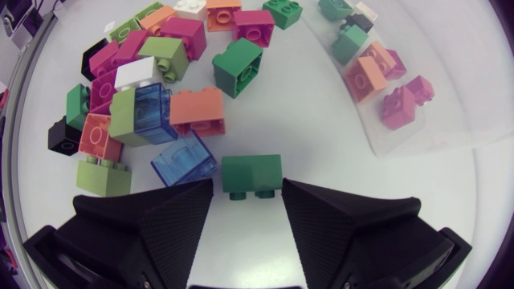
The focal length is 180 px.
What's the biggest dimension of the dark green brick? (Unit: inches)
Somewhere around 1.5 in.
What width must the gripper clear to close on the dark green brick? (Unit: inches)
Just about 0.9 in.
